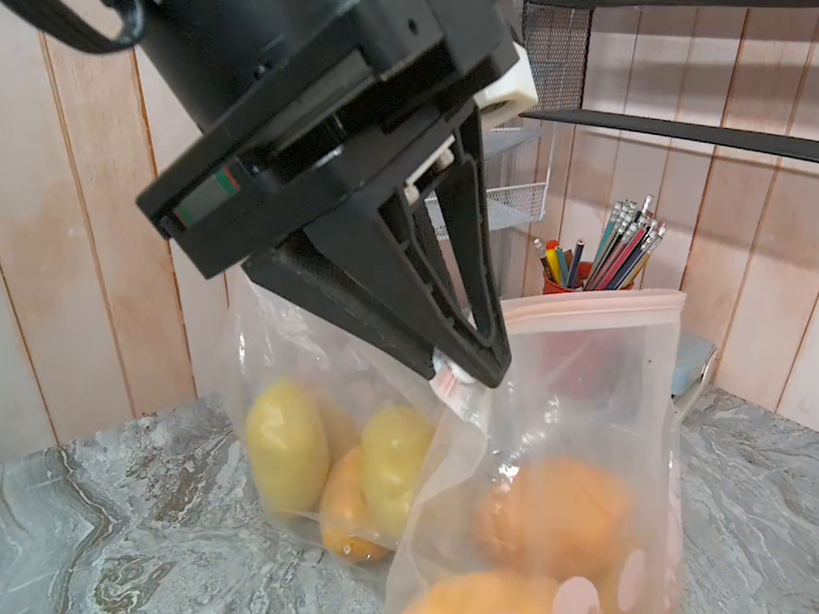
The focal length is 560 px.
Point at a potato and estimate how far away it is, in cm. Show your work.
Location: (285, 434)
Opposite edges: (271, 386), (304, 511)
Size in the image = sqrt((304 - 271)^2 + (511 - 386)^2) = 129 px
True size ≈ 8.7 cm
Distance from the camera = focal length * true size / size in the image = 560 * 8.7 / 129 = 37.8 cm
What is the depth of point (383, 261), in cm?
14.2
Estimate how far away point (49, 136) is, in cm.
48.5
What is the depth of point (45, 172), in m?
0.490
